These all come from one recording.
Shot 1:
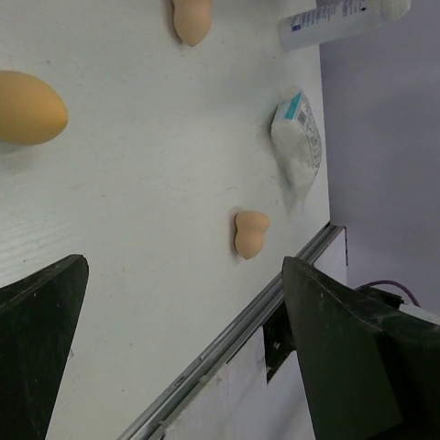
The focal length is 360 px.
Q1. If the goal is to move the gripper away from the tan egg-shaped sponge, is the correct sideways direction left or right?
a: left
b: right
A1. b

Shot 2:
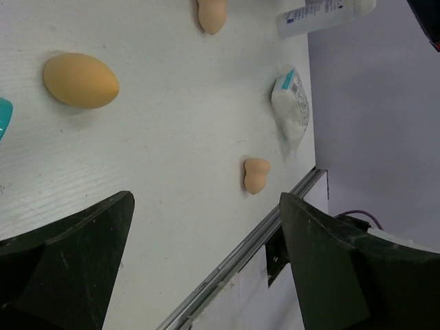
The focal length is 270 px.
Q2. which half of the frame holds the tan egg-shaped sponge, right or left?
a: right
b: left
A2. b

